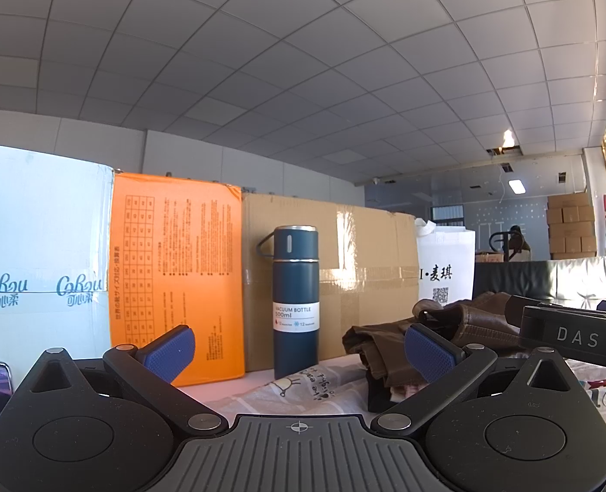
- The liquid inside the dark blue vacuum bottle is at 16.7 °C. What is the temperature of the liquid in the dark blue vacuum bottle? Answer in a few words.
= 16.7 °C
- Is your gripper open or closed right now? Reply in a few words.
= It is open.
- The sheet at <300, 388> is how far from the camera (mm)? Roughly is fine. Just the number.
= 369
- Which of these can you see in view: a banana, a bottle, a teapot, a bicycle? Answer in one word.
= Bottle
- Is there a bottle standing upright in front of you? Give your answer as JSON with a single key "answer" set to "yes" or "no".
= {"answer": "yes"}
